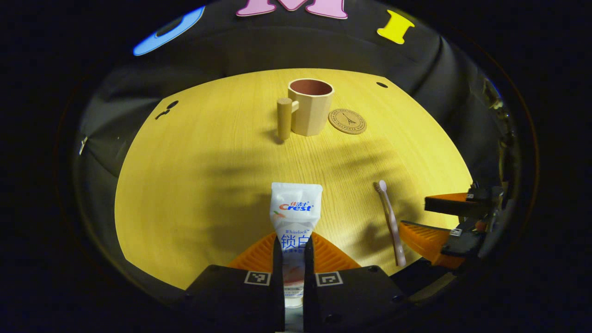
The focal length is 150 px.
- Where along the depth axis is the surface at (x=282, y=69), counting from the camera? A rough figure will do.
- 0.46 metres
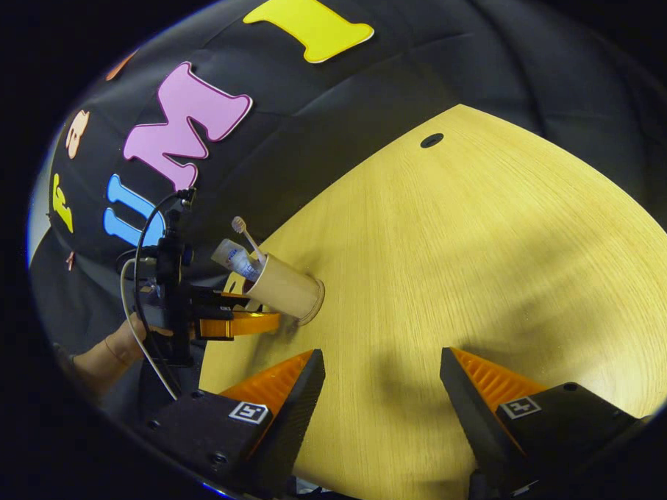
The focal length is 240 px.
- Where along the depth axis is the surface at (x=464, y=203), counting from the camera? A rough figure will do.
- 0.24 metres
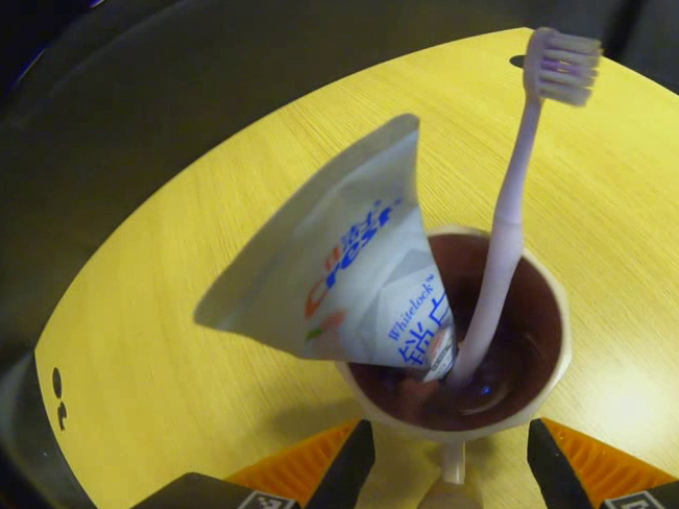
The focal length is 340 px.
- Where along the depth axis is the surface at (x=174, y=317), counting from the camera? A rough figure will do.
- 0.30 metres
